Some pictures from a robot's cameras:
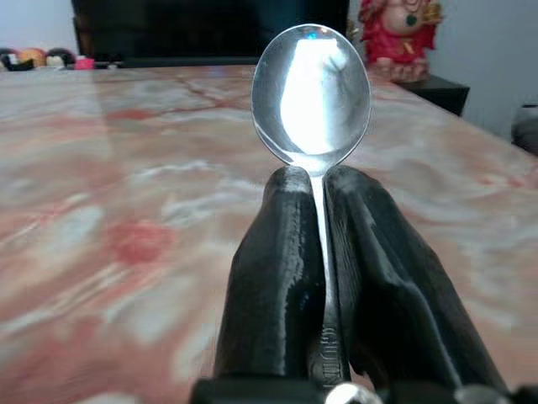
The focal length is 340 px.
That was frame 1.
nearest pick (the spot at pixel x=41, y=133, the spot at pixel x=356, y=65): the spot at pixel x=356, y=65
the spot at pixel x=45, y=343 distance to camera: 15.2 centimetres
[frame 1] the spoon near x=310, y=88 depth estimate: 11.8 centimetres
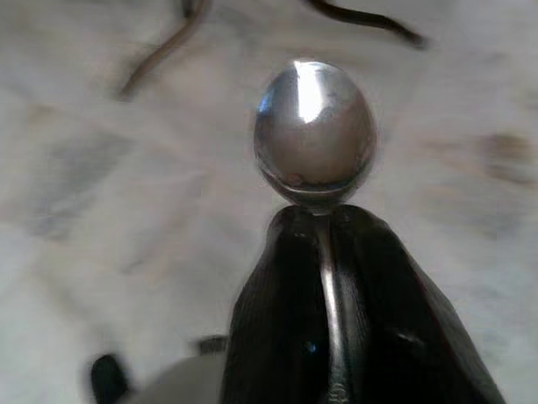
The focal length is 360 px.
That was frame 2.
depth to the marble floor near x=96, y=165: 78.0 centimetres
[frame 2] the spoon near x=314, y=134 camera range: 8.9 centimetres
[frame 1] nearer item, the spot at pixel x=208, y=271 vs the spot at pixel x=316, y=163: the spot at pixel x=316, y=163
